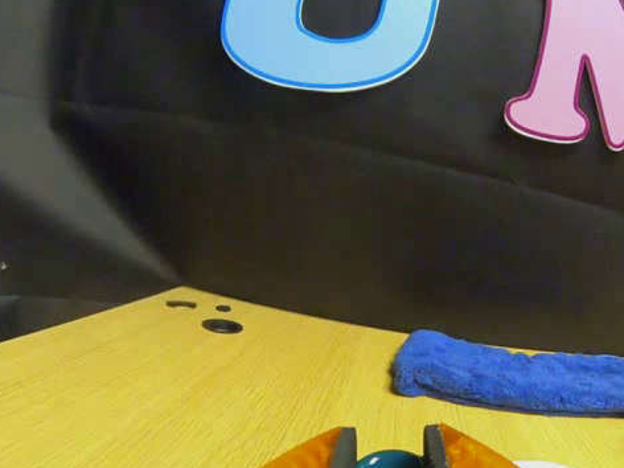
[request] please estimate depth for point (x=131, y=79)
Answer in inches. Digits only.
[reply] 21.4
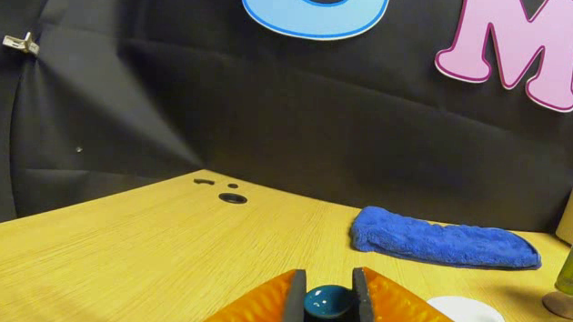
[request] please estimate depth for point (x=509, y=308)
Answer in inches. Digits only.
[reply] 8.6
